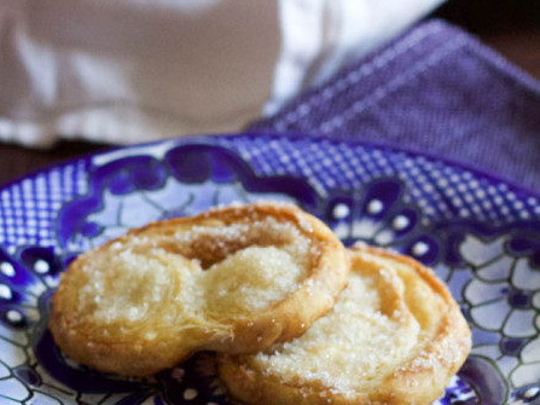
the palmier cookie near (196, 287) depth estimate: 47.3 cm
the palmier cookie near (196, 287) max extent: 7.2 cm
